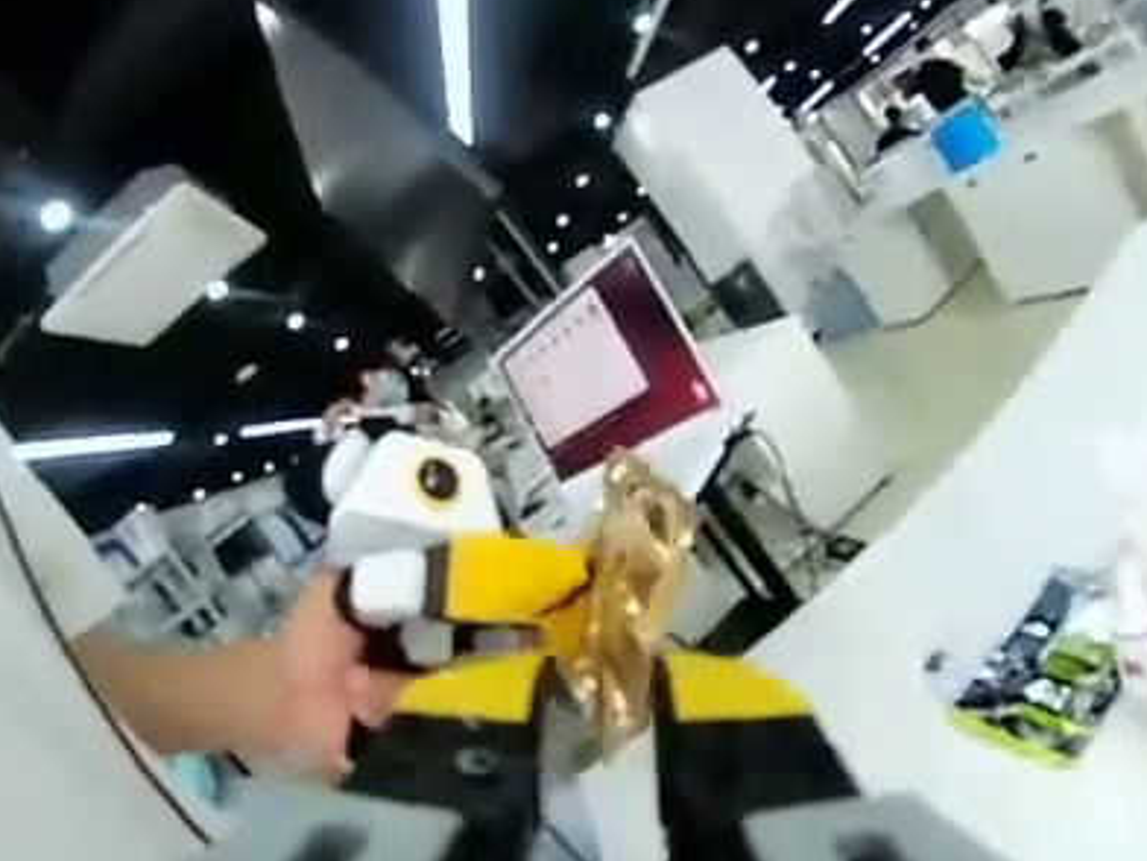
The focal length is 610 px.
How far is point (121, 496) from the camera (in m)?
4.393
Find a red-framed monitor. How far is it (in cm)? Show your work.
Pixel: (604, 370)
Opposite edges: (563, 297), (643, 440)
Span in pixels = √((643 − 563)² + (440 − 297)²) = 164 px
True span ≈ 22.5 cm
Distance from the camera = focal length × true span / span in pixels = 610 × 22.5 / 164 = 83.7 cm
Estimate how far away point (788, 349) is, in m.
2.200
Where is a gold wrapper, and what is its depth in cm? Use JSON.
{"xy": [645, 531], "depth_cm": 14.5}
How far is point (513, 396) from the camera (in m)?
0.988
